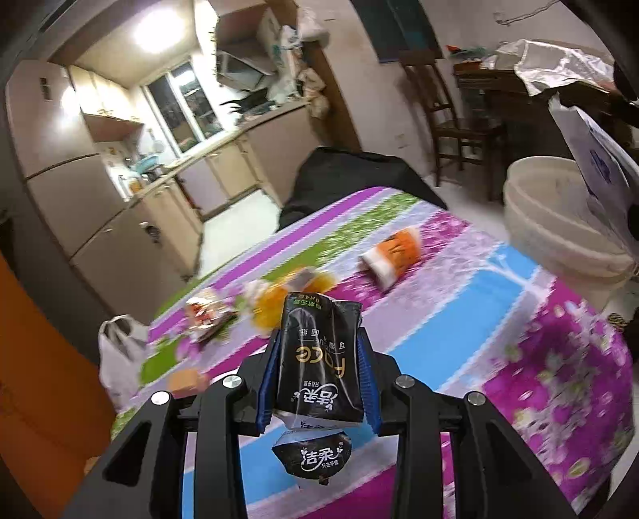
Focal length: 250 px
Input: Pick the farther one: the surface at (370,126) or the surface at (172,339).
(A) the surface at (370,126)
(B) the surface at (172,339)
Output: A
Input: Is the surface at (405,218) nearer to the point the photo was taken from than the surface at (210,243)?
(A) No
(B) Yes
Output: B
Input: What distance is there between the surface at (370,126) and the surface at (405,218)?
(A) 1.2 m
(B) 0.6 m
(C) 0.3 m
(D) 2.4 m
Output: A
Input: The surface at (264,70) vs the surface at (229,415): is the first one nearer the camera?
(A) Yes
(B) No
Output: B
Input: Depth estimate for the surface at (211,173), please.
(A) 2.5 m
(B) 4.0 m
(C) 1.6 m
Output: A
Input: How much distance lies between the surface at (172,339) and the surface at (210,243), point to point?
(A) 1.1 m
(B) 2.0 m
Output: B
